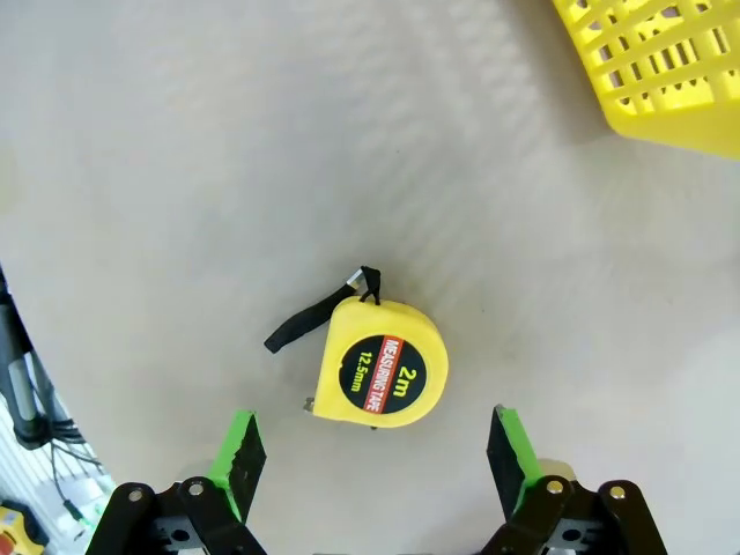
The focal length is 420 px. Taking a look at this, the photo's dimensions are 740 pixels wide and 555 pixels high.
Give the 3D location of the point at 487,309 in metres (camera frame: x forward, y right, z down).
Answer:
(0.199, 0.057, 0.010)

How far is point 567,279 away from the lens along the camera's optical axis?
0.638ft

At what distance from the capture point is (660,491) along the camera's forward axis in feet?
0.757

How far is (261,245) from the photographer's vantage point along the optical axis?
193 mm

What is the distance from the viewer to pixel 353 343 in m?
0.180

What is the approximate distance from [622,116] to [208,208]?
0.638ft

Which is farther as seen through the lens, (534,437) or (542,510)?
(534,437)

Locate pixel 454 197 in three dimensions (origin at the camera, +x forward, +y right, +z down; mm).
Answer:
(187, 39, -42)

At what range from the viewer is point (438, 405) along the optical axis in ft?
0.693

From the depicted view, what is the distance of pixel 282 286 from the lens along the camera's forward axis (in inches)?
7.79

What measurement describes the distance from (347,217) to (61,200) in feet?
0.541

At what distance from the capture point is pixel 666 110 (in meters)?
0.113

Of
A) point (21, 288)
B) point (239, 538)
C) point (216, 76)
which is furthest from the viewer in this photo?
point (21, 288)

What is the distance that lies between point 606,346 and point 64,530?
2.146 ft

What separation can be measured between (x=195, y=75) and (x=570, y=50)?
0.185 metres

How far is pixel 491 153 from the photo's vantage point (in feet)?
0.595

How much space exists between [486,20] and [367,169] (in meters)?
0.095

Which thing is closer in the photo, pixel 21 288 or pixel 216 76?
pixel 216 76

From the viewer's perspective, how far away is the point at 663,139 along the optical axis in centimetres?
13.0

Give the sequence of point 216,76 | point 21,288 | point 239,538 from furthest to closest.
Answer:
1. point 21,288
2. point 216,76
3. point 239,538

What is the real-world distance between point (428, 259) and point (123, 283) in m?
0.161

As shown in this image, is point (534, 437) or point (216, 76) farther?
point (534, 437)

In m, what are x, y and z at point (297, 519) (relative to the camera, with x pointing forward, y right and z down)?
(0.233, -0.045, 0.145)
